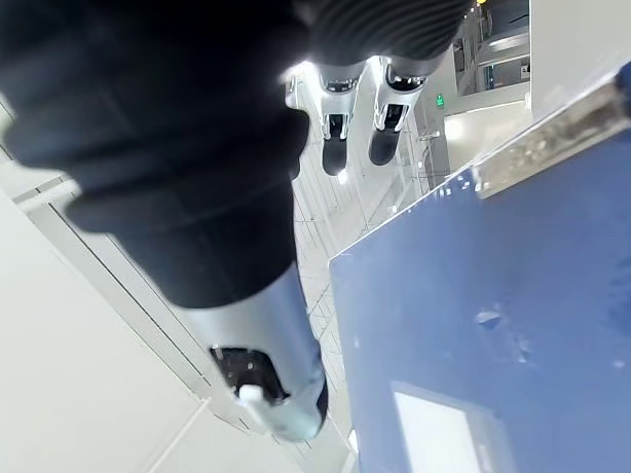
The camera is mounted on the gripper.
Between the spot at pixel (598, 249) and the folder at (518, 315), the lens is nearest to the spot at pixel (598, 249).
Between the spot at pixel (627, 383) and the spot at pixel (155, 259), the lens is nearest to the spot at pixel (155, 259).
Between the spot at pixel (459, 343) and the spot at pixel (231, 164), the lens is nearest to the spot at pixel (231, 164).
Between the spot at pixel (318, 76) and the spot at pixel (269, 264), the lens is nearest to the spot at pixel (269, 264).
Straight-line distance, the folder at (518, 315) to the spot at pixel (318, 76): 130 mm.
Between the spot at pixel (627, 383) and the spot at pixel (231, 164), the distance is 135 mm.
